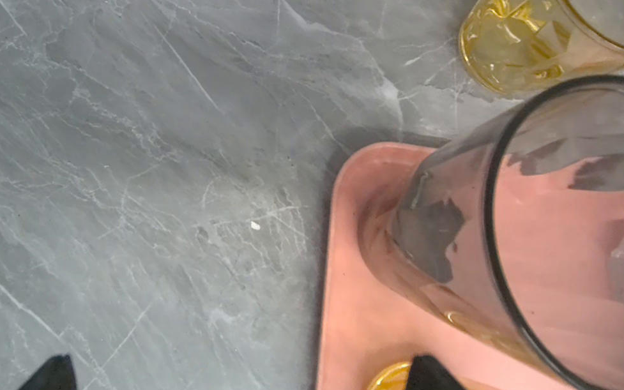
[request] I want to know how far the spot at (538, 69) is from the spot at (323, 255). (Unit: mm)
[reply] 150 millimeters.
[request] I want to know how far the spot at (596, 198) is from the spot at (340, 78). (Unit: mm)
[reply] 144 millimeters.
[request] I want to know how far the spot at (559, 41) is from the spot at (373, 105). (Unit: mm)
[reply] 99 millimeters.
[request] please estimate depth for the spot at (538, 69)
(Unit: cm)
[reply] 24.5 centimeters.
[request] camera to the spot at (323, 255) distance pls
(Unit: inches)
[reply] 10.2 inches.
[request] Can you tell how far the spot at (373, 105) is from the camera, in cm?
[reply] 27.3 centimeters.
